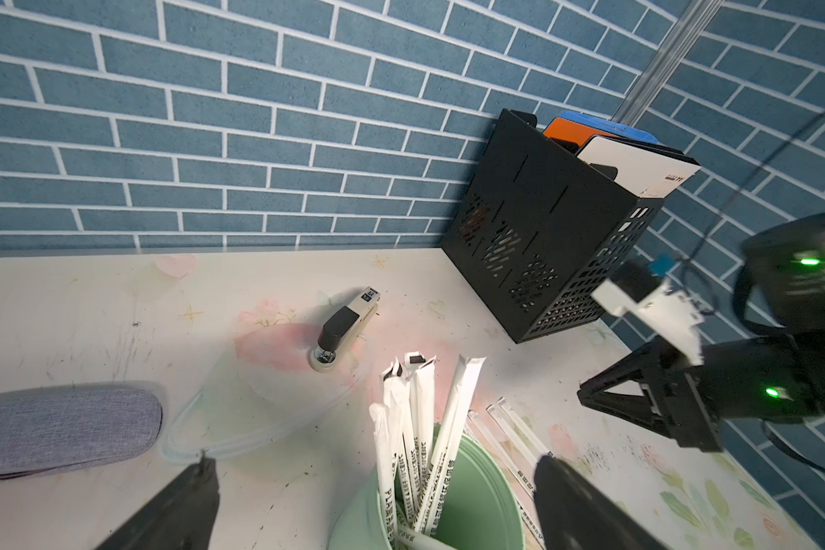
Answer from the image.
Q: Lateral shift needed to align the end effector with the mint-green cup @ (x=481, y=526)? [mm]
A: 76 mm right, approximately.
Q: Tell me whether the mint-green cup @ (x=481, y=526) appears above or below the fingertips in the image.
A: The mint-green cup @ (x=481, y=526) appears below the fingertips in the image.
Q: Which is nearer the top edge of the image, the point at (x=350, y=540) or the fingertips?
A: The fingertips are closer to the top edge than the point at (x=350, y=540).
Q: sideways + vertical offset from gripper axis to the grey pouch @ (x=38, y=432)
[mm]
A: It's 287 mm left and 154 mm down.
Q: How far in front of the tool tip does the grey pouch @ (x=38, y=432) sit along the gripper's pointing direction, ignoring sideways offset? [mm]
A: The grey pouch @ (x=38, y=432): 139 mm.
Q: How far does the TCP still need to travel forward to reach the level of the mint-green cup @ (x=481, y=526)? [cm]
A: 7.7 cm forward.
